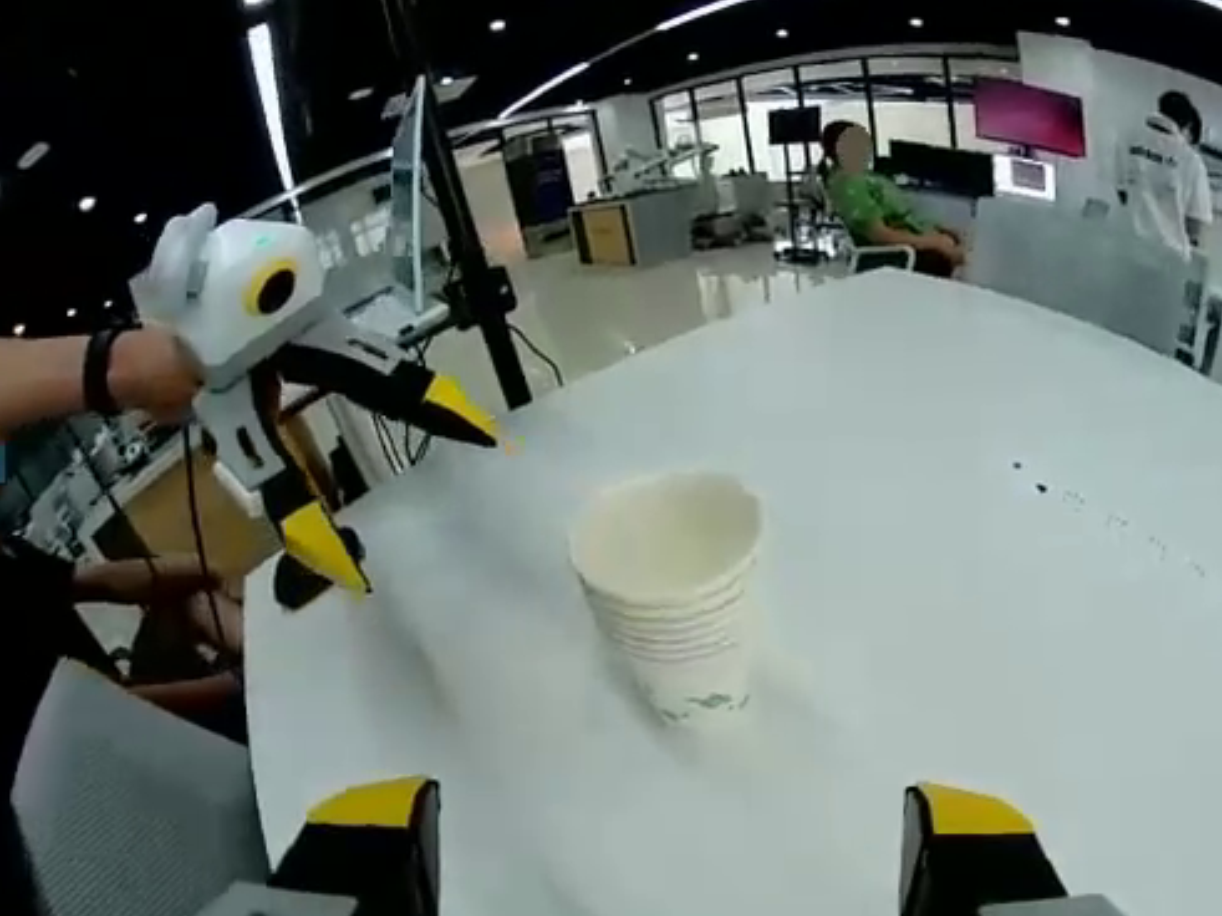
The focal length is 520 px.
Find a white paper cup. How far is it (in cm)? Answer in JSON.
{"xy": [668, 543], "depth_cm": 19.8}
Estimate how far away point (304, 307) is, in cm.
19.4
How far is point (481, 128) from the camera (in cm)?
444.5
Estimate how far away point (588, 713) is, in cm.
27.5
